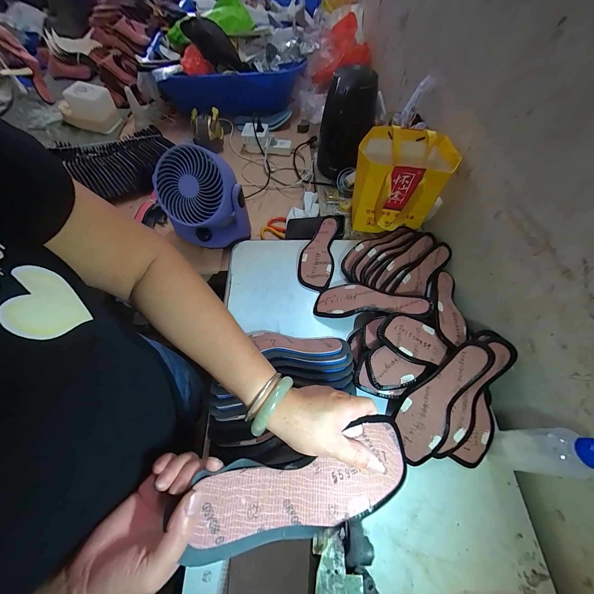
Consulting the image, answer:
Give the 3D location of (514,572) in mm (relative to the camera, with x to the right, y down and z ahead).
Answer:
(308, 390, 366)

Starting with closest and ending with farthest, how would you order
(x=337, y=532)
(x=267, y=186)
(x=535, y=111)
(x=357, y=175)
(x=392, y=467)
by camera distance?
(x=337, y=532) < (x=392, y=467) < (x=535, y=111) < (x=357, y=175) < (x=267, y=186)

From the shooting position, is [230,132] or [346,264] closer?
[346,264]

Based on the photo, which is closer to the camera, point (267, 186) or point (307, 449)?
point (307, 449)

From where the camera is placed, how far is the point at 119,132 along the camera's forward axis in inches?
40.37

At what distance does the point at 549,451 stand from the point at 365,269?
1.309 ft

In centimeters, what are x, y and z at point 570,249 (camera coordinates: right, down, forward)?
(38.5, -6.7, 36.4)

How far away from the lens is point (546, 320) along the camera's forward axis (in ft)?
1.29

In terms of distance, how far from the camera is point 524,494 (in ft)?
1.34

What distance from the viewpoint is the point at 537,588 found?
35.9 cm

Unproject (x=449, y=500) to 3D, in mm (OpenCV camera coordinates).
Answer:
(241, 322, 409)

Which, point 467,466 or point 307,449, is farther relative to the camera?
point 467,466

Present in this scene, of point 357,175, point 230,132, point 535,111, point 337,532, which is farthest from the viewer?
point 230,132

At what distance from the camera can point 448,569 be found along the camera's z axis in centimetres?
36.8

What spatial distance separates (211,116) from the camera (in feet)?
2.80

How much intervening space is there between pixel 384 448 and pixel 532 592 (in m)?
0.34

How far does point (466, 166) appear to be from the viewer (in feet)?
1.87

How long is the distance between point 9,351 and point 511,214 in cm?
79.9

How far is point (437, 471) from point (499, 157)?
0.56m

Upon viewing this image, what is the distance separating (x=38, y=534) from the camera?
0.28 metres

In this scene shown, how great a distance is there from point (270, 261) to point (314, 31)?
1152mm

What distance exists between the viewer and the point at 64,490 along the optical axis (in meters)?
0.32

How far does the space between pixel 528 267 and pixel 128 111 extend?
1.39m
